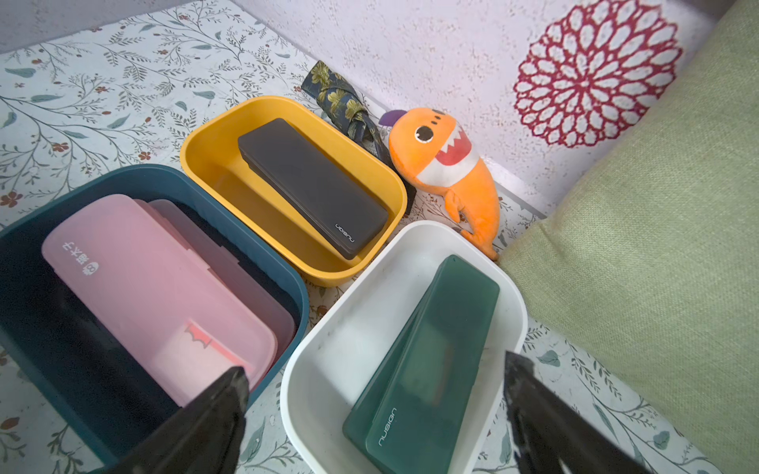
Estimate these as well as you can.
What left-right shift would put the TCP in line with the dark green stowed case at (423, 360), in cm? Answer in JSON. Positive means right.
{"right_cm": 4.4}
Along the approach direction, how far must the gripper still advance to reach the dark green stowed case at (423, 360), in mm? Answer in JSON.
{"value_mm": 116}
